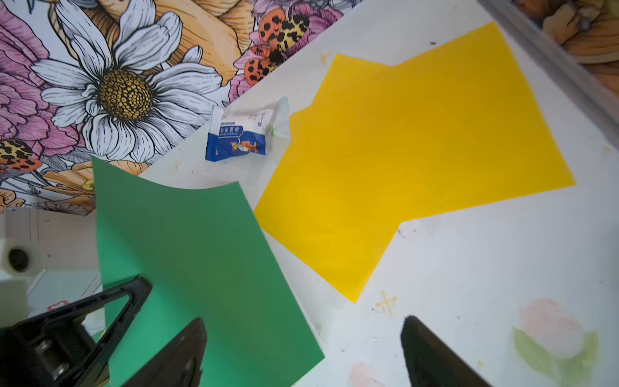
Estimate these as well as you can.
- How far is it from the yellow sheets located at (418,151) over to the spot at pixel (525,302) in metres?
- roughly 0.181 metres
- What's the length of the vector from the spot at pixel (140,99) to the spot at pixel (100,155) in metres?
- roughly 0.181 metres
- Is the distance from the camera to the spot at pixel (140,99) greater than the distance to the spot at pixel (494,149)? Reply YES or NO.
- YES
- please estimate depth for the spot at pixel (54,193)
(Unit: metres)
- roughly 0.526 metres
